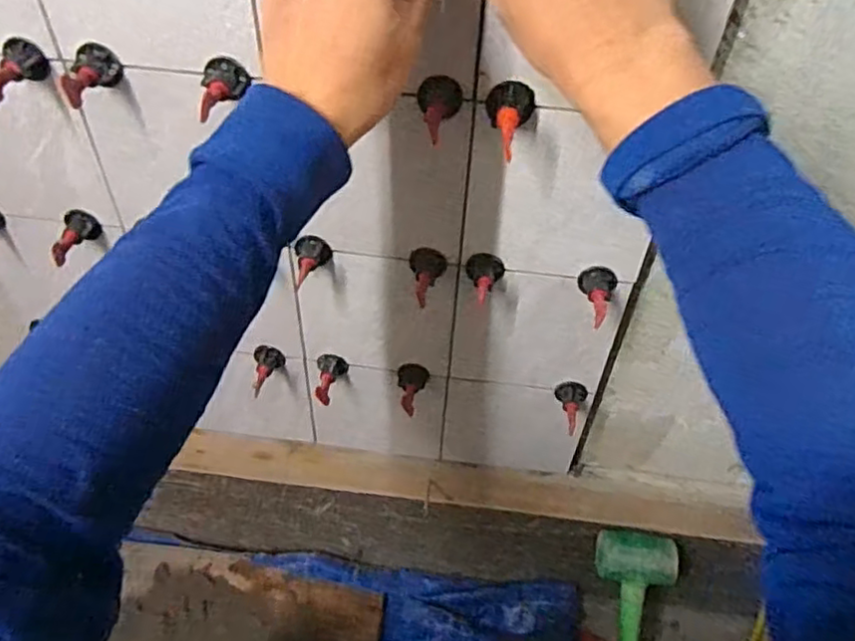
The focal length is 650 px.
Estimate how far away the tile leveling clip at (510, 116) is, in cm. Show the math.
Endpoints: (533, 91), (503, 154)
Physical size: about 4.8 cm
Apparent size = sqrt((533 - 503)^2 + (154 - 91)^2) = 70 px
Depth = focal length * physical size / apparent size = 650 * 4.8 / 70 = 44.6 cm
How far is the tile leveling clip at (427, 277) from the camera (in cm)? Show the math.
Endpoints: (423, 247), (423, 308)
Physical size: about 5.2 cm
Apparent size = 308 - 247 = 61 px
Depth = focal length * physical size / apparent size = 650 * 5.2 / 61 = 55.4 cm
